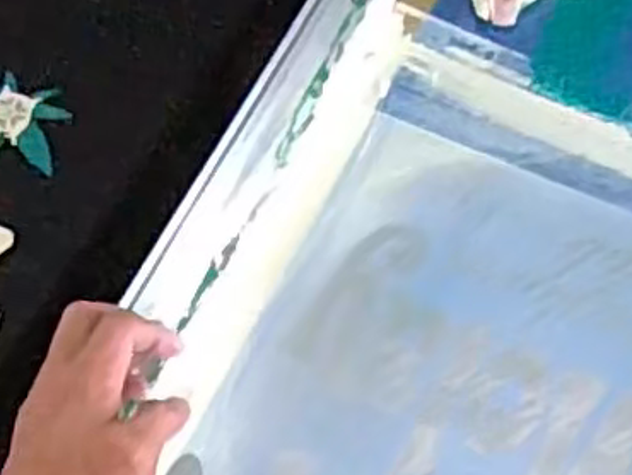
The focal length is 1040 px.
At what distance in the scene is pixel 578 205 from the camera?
24.22 inches

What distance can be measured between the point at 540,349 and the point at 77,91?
35.3cm

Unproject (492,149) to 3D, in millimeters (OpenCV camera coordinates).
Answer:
(109, -54, 638)

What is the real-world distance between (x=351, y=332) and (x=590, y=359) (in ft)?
0.456

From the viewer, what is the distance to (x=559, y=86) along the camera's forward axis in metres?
0.659

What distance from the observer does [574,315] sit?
59.0cm

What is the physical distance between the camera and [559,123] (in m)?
0.644

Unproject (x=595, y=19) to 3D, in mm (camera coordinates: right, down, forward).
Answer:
(182, -141, 676)

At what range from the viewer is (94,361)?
507 mm

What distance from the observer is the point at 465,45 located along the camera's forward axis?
0.676 m

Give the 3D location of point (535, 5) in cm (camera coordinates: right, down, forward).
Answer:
(14.2, -14.9, 67.8)

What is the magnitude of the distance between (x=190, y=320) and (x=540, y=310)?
0.653 feet

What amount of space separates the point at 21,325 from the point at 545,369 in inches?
12.16

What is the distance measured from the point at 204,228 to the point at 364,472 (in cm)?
16.4

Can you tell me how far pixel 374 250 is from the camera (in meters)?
0.604

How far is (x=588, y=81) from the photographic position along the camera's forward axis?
0.660m

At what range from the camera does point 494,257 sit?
0.602m

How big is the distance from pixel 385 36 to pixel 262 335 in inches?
8.52
